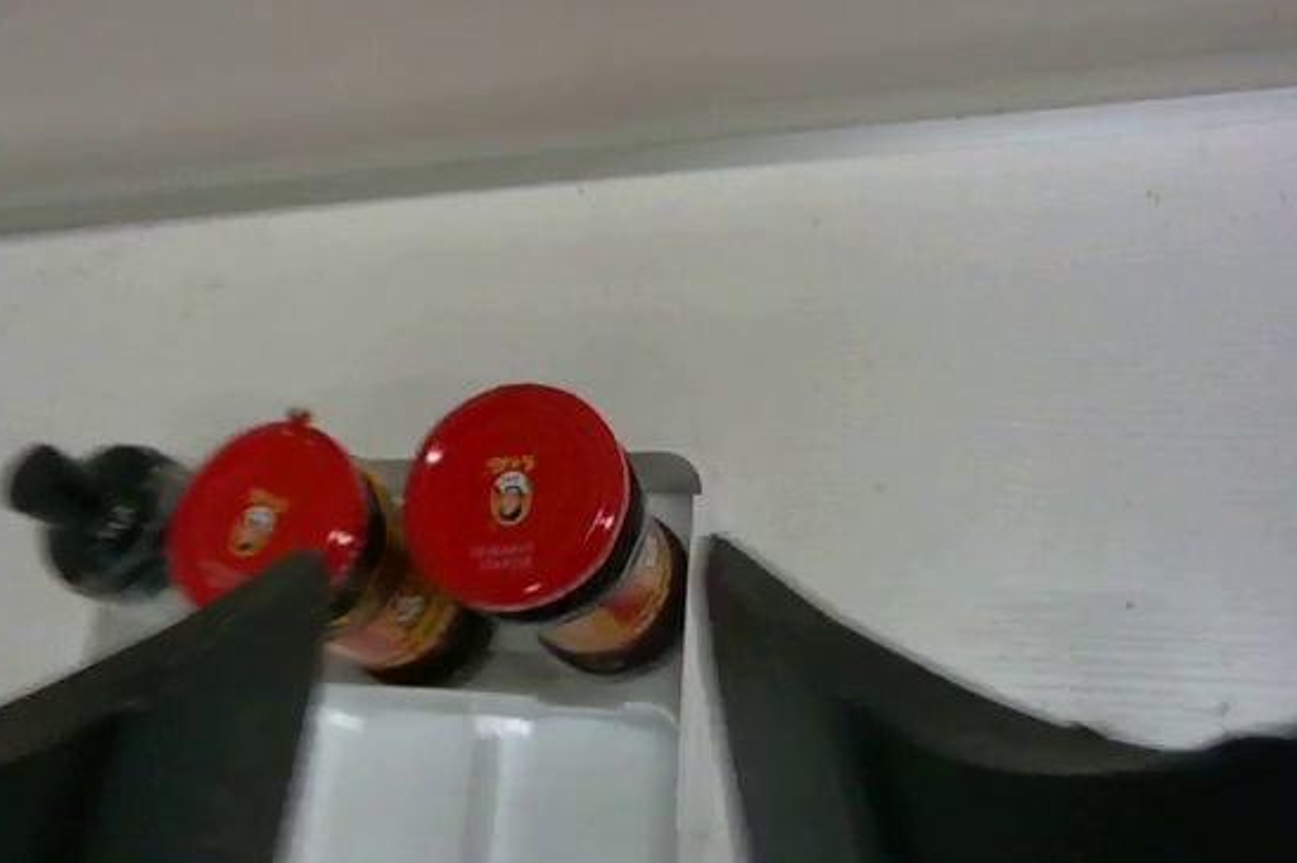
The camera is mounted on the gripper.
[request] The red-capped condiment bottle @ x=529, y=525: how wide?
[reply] 6.0 centimeters
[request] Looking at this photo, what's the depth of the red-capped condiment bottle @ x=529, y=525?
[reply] 25.7 centimeters
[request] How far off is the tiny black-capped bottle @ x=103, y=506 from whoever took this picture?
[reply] 32.6 centimeters
